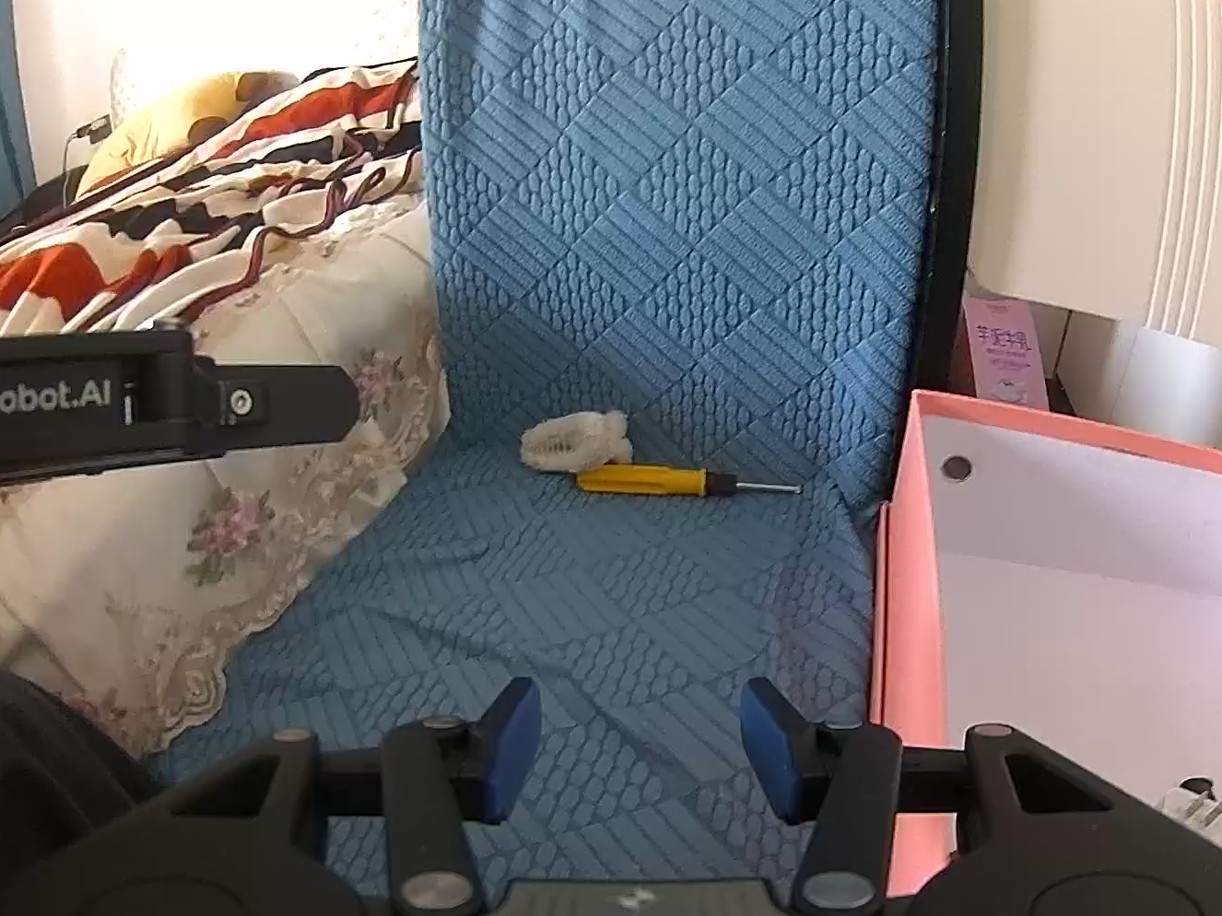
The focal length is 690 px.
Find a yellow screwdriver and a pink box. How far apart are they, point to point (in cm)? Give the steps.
Yellow screwdriver: at (616, 477), depth ≈ 46.6 cm
Pink box: at (1173, 603), depth ≈ 35.9 cm
Offset in the image plane ≈ 38.5 cm
Depth offset = 46.6 - 35.9 = 10.7 cm
Distance = √(offset in the image plane² + depth offset²) = √(38.5² + 10.7²) = 40.0 cm
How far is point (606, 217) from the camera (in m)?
0.401
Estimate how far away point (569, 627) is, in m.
0.376
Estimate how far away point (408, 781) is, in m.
0.077
